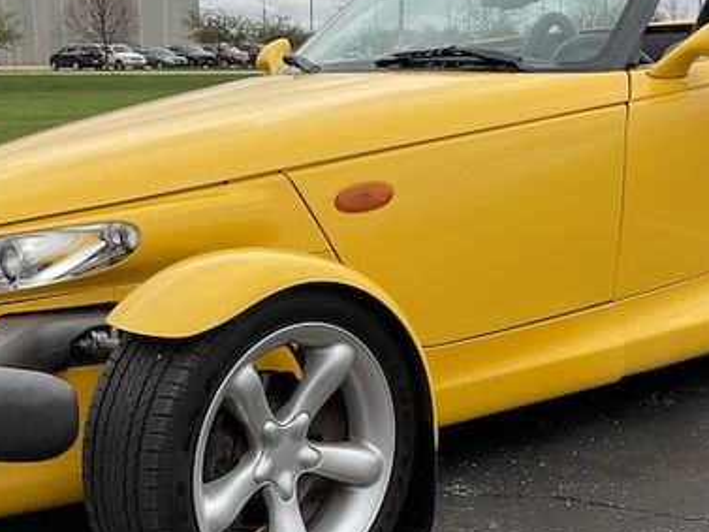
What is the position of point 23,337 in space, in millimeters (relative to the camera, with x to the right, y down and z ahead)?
(-669, 144, 2252)

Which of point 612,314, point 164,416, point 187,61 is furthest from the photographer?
point 187,61

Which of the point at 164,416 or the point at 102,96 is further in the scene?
the point at 102,96

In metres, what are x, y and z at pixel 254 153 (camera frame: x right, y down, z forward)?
(-0.23, -0.26, 2.56)

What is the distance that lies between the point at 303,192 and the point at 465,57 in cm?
94

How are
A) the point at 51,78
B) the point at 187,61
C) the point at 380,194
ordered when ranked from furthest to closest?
the point at 187,61
the point at 51,78
the point at 380,194

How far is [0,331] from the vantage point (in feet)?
7.56

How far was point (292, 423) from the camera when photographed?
237cm

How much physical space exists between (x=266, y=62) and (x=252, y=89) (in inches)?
47.6

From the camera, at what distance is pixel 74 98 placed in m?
28.3

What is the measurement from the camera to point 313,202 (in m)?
2.57

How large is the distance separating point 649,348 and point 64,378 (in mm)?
1724

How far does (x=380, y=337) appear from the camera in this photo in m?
2.41

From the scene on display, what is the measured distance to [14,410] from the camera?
2.05 m

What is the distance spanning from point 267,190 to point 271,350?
40cm

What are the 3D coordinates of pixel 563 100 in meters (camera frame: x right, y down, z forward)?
(0.57, -0.45, 2.99)

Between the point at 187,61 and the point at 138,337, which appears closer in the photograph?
the point at 138,337

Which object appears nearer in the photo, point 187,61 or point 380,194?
point 380,194

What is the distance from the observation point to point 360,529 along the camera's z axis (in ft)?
8.05

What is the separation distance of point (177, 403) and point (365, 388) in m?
0.50

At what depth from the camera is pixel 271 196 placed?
253 centimetres

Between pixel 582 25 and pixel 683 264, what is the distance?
0.79 meters

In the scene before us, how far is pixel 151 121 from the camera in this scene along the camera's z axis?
2.95m
